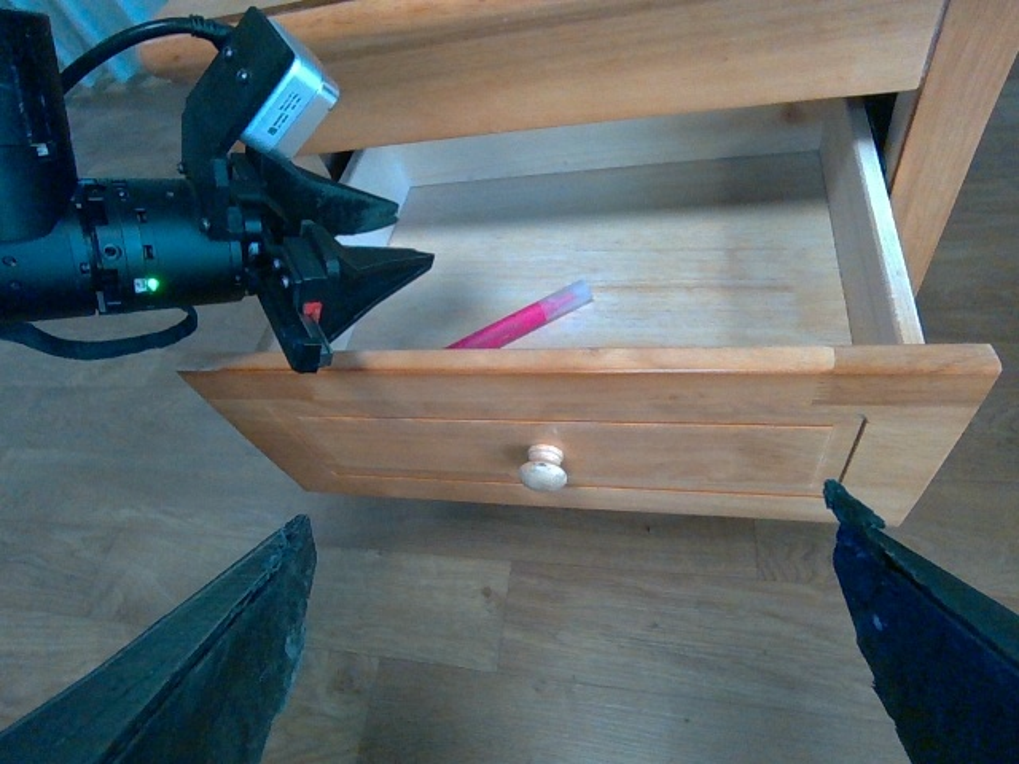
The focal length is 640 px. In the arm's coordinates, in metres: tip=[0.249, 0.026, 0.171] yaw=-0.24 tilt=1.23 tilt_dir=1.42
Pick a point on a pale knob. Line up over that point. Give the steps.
Pale knob: at (543, 473)
Spot straight below the gripper: below the image
Gap right in the image ≈ -0.035 m
Gap up in the image ≈ 0.122 m
Image right, in the arm's axes = (cos(yaw), sin(yaw)) = (cos(-0.24), sin(-0.24)) = (0.971, -0.238)
Image up, in the arm's axes = (-sin(yaw), cos(yaw)) = (0.238, 0.971)
Move = gap right × image right + gap up × image up = -0.035 × (0.971, -0.238) + 0.122 × (0.238, 0.971) = (-0.005, 0.127) m
Target = tip + move = (0.249, 0.026) + (-0.005, 0.127) = (0.244, 0.153) m
Distance to move = √((-0.005)² + 0.127²) = 0.127 m
Already lined up (within 0.02 m)? 0.127 ≥ 0.02, so no
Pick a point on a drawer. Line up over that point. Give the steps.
Drawer: at (749, 362)
Spot straight below the gripper: below the image
Gap right in the image ≈ 0.061 m
Gap up in the image ≈ 0.123 m
Image right, in the arm's axes = (cos(yaw), sin(yaw)) = (cos(-0.24), sin(-0.24)) = (0.971, -0.238)
Image up, in the arm's axes = (-sin(yaw), cos(yaw)) = (0.238, 0.971)
Move = gap right × image right + gap up × image up = 0.061 × (0.971, -0.238) + 0.123 × (0.238, 0.971) = (0.089, 0.105) m
Target = tip + move = (0.249, 0.026) + (0.089, 0.105) = (0.338, 0.131) m
Distance to move = √(0.089² + 0.105²) = 0.138 m
Already lined up (within 0.02 m)? 0.138 ≥ 0.02, so no
